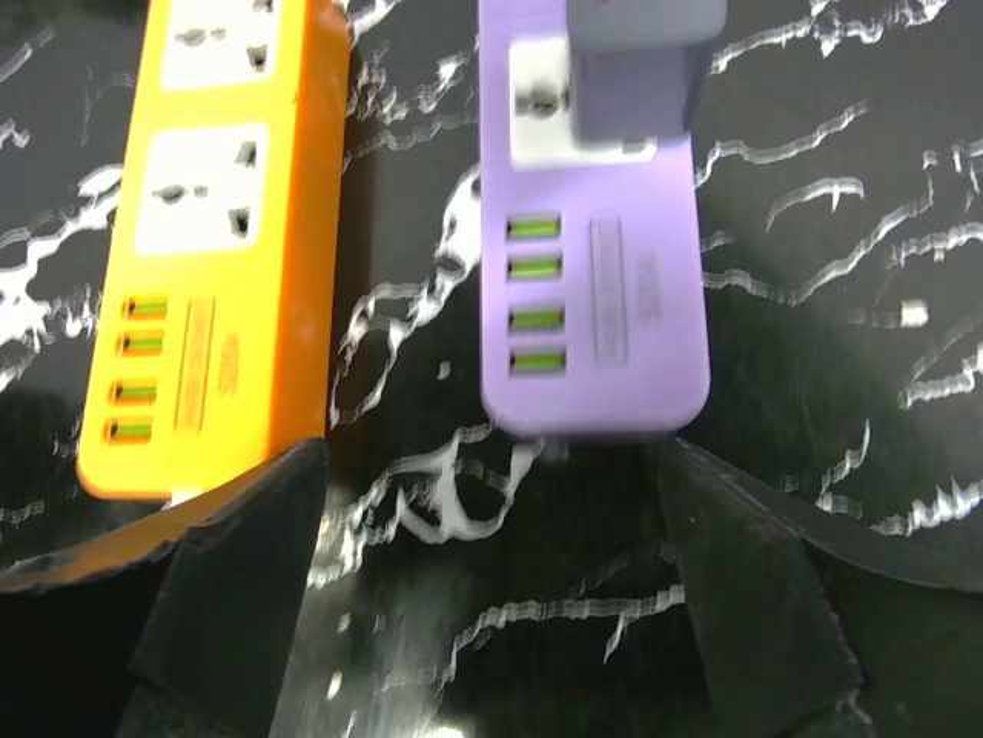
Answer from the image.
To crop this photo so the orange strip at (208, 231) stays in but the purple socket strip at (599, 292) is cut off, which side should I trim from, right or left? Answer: right
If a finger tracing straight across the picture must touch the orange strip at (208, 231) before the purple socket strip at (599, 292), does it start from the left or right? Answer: left
